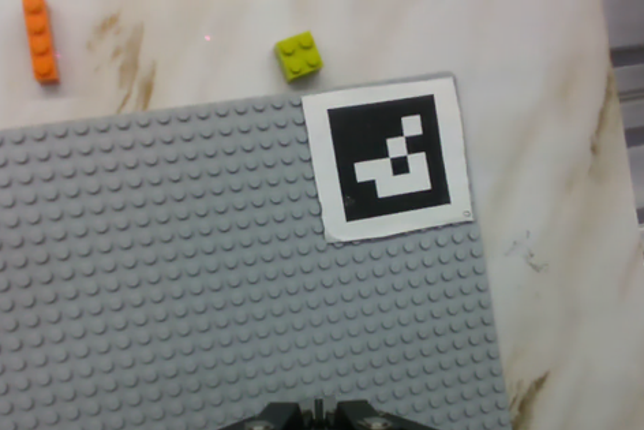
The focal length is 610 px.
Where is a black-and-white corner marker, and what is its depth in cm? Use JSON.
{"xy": [386, 134], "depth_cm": 27.5}
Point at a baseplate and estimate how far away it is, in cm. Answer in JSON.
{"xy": [128, 299], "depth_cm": 25.4}
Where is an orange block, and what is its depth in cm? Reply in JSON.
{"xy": [38, 49], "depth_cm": 23.6}
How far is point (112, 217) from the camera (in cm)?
25.2
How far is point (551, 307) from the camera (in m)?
0.298
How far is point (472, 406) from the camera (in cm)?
28.7
